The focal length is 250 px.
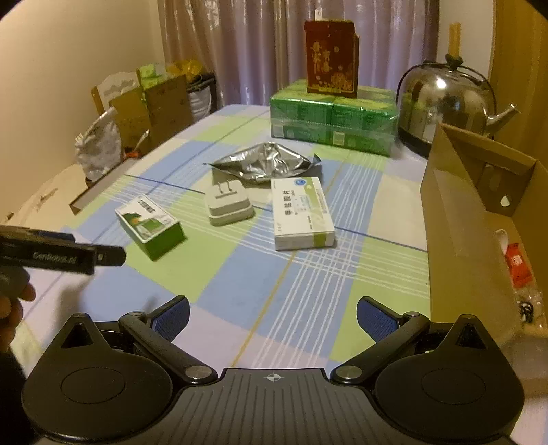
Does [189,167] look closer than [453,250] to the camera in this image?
No

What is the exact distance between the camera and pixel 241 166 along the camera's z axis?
393 millimetres

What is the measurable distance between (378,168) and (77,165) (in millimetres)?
1610

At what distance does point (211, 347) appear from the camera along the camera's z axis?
22.2 centimetres

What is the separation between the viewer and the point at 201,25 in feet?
3.92

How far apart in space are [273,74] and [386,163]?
1281 millimetres

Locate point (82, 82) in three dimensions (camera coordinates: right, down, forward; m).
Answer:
(-1.197, -0.978, 1.035)

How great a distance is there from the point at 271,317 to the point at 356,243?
14.2 cm

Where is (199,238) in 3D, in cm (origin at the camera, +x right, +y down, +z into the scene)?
(-9.7, -0.1, 32.4)

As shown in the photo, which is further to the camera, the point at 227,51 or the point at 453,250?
the point at 227,51

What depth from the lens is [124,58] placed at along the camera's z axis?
120.5 centimetres

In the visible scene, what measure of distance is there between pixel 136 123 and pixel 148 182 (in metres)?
0.84

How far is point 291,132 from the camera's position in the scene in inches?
20.02

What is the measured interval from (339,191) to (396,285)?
0.593 ft

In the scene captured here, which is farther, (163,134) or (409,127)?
(163,134)

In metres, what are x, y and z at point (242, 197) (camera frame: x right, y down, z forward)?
(-0.043, -0.056, 0.339)

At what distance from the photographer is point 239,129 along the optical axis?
57.7 centimetres

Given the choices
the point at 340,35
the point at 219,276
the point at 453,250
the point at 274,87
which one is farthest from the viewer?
the point at 274,87

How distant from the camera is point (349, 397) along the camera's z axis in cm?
4.9

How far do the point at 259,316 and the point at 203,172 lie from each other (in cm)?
30.4

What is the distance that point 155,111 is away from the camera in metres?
1.02

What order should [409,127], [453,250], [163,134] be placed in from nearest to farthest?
1. [453,250]
2. [409,127]
3. [163,134]

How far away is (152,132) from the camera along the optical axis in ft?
3.44
